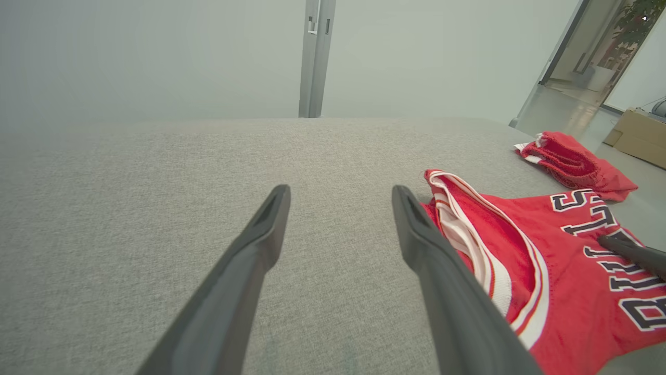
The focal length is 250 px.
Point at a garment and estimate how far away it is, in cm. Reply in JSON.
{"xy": [581, 171], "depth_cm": 36.8}
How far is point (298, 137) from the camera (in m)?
0.363
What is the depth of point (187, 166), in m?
0.268
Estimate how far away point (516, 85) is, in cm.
102.3
